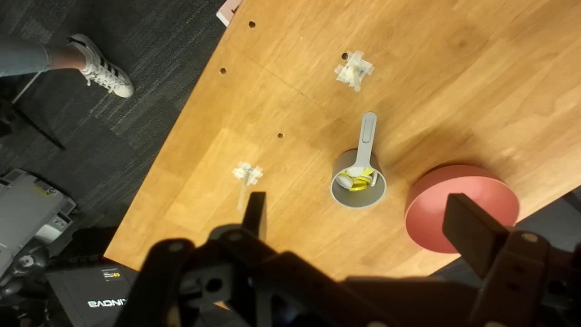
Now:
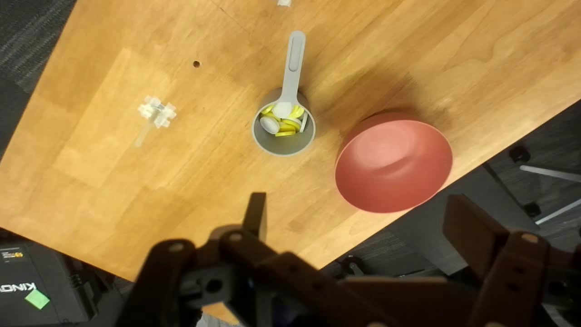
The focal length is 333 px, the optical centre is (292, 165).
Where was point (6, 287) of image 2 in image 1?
[107, 302]
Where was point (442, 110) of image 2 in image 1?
[506, 158]
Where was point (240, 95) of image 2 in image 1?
[316, 157]
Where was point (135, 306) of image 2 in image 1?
on the gripper
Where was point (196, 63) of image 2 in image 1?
[280, 135]
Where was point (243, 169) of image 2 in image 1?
[319, 215]
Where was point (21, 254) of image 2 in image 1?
[118, 274]
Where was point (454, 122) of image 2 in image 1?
[519, 168]
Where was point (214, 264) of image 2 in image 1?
on the gripper
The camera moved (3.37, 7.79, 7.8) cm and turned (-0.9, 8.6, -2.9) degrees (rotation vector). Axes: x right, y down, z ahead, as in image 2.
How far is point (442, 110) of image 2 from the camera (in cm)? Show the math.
In image 1: (506, 158)
Lens distortion: small
Corrected for the turn = (506, 158) rotated by (0.9, -8.6, 2.9) degrees = (441, 162)
Disparity in y = 162 − 110 = 52 px
Pixels from centre = 162 − 165 = -3 px
Depth = (focal length × move down − pixels from centre × move ahead) ÷ disparity = (333 × 7.79 − (-3) × 7.8) ÷ 52 = (2594.07 − (-23.4)) ÷ 52 = 2617.47 ÷ 52 = 50.3 cm
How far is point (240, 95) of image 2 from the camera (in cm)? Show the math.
In image 1: (316, 157)
Lens distortion: small
Corrected for the turn = (316, 157) rotated by (0.9, -8.6, 2.9) degrees = (266, 152)
Disparity in y = 152 − 95 = 57 px
Pixels from centre = 152 − 165 = -13 px
Depth = (focal length × move down − pixels from centre × move ahead) ÷ disparity = (333 × 7.79 − (-13) × 7.8) ÷ 57 = (2594.07 − (-101.4)) ÷ 57 = 2695.47 ÷ 57 = 47.3 cm
